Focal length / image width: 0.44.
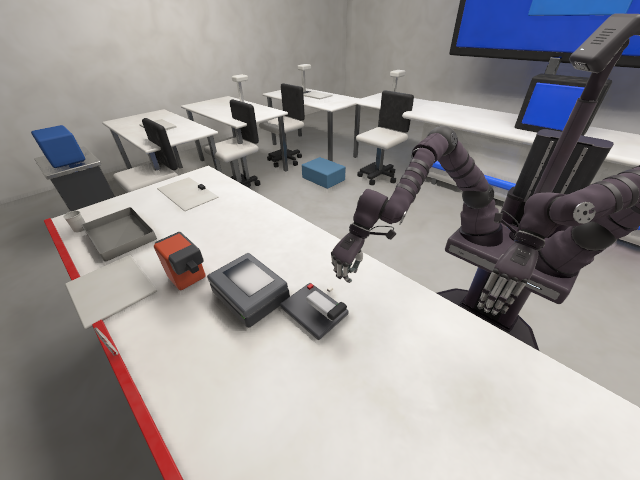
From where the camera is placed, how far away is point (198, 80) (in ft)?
14.014

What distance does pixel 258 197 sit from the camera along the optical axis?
5.914 feet

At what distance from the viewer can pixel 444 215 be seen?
9.732 ft

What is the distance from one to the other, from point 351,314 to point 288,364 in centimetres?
28.9

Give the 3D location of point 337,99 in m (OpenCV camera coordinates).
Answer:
(0.225, -1.808, 3.837)

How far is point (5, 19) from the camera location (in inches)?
111.99

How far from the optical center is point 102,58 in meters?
3.448

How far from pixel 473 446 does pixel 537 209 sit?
0.614 metres

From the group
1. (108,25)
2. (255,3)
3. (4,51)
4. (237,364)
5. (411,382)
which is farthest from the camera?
(255,3)

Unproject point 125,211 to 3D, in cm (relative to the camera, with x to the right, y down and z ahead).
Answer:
(-107.2, -15.7, 164.4)

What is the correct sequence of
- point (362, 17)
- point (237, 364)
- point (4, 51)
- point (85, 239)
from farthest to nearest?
point (362, 17)
point (4, 51)
point (85, 239)
point (237, 364)

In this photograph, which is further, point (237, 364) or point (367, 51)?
point (367, 51)

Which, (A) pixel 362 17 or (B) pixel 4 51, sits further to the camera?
(A) pixel 362 17

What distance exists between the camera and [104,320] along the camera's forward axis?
1.101 meters

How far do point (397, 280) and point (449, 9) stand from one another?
16.676 feet

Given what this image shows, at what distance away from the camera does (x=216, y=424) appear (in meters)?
0.814

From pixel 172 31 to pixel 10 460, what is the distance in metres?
4.439

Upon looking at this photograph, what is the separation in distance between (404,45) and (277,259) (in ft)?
17.580

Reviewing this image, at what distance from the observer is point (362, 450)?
2.487 feet

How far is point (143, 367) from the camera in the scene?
3.120 ft

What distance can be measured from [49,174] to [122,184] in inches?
19.82

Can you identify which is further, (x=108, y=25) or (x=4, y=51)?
(x=108, y=25)

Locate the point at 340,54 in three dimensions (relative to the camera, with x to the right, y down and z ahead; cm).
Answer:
(40.6, -367.6, 590.8)
